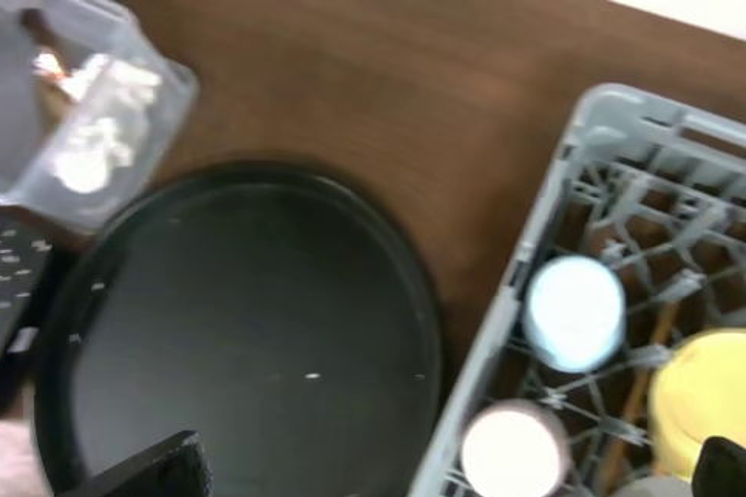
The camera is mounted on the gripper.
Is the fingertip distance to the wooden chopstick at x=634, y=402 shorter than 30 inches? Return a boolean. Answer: True
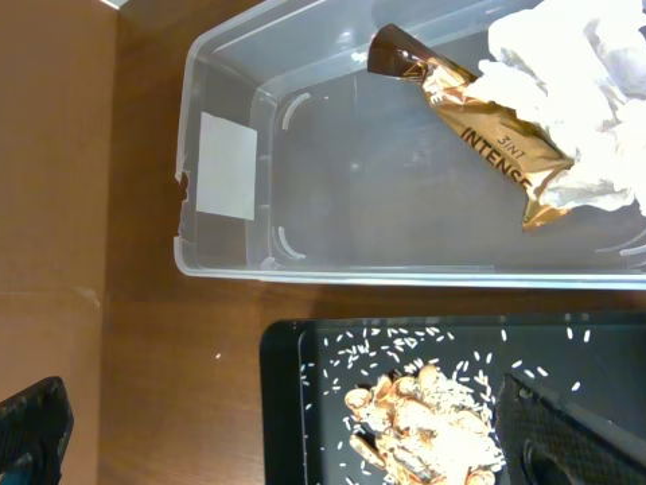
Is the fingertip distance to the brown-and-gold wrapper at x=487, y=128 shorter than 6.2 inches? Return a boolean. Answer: False
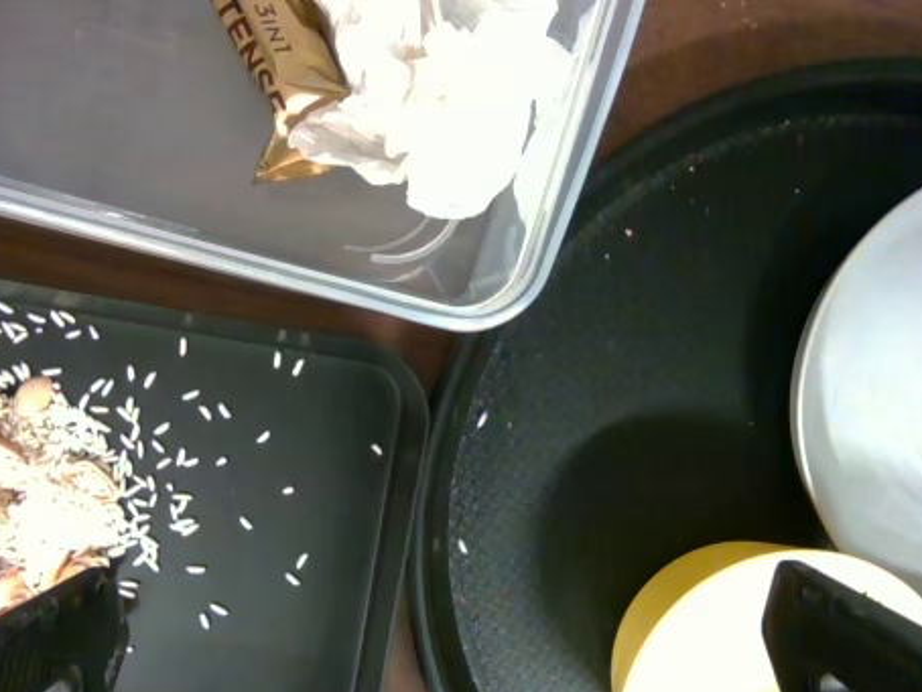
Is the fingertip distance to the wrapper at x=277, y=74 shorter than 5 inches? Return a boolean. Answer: False
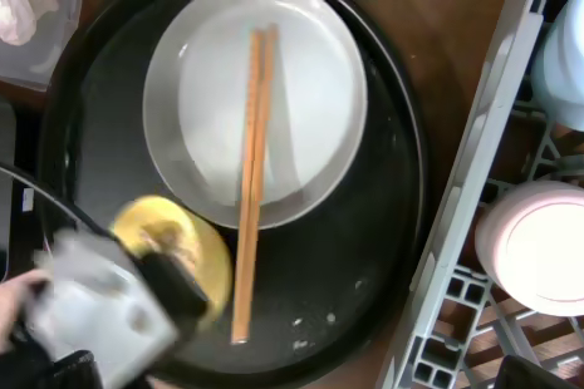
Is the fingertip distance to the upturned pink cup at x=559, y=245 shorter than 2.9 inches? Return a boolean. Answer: False
